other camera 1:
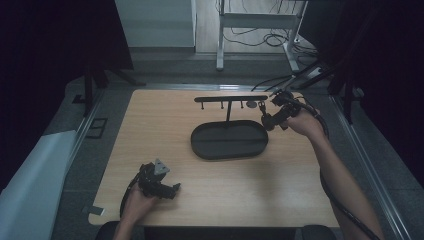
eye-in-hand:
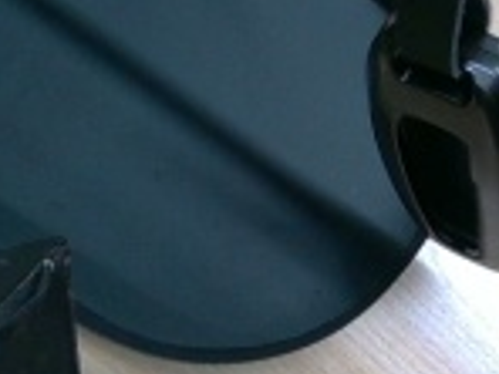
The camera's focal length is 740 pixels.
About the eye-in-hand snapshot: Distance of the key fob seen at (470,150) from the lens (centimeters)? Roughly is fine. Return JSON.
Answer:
{"value_cm": 17}
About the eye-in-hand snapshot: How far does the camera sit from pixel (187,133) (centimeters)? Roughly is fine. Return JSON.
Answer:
{"value_cm": 26}
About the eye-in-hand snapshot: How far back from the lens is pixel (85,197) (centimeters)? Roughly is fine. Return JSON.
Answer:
{"value_cm": 25}
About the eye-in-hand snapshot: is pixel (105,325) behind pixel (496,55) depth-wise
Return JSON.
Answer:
{"value": true}
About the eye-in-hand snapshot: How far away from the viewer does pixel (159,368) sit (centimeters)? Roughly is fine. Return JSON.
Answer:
{"value_cm": 24}
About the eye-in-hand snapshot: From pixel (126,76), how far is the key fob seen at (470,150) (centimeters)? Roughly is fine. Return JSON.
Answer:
{"value_cm": 13}
